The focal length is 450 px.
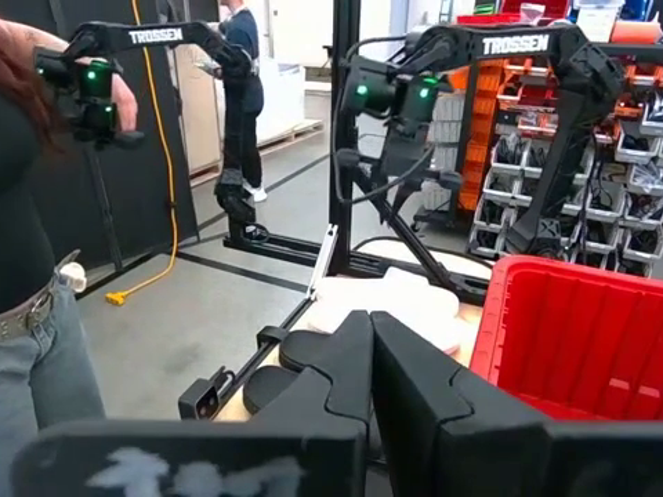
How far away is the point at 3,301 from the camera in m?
0.626

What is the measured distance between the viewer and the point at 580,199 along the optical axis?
6.942ft

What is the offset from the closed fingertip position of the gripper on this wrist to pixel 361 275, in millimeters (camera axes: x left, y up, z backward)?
(-49, -34, -773)

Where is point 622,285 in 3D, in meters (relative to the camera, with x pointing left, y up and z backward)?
(-0.334, -0.042, -0.515)

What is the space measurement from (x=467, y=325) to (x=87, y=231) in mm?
2103

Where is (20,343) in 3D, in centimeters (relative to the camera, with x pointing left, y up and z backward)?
(47.1, -14.3, -65.9)

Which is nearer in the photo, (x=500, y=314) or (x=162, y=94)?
(x=500, y=314)

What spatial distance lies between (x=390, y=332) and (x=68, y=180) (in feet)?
7.986

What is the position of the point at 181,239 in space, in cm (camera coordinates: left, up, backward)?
(90.0, 5.3, -265.8)

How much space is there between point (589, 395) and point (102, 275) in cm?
230.0

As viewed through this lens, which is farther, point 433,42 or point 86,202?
point 86,202

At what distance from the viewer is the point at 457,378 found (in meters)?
0.069

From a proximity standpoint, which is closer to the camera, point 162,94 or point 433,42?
point 433,42

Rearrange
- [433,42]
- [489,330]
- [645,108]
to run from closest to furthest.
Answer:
[489,330]
[433,42]
[645,108]

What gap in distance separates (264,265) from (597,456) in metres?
2.424

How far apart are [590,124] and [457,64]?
0.224 m

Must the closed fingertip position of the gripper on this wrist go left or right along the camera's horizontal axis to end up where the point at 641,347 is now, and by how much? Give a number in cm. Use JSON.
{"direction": "right", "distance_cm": 35.9}

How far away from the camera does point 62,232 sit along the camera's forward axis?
2.160m

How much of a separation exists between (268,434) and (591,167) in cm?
238.2

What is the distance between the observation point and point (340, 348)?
0.082 meters

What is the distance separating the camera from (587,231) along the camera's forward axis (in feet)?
7.258

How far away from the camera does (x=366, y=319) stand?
99mm

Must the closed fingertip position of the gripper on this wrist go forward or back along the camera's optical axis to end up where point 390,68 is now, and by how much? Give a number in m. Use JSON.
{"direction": "forward", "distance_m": 0.472}

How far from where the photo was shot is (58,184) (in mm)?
2100

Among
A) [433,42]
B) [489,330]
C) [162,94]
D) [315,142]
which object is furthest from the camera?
[315,142]

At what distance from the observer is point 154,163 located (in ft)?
8.029

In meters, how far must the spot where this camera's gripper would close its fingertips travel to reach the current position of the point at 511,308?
0.508
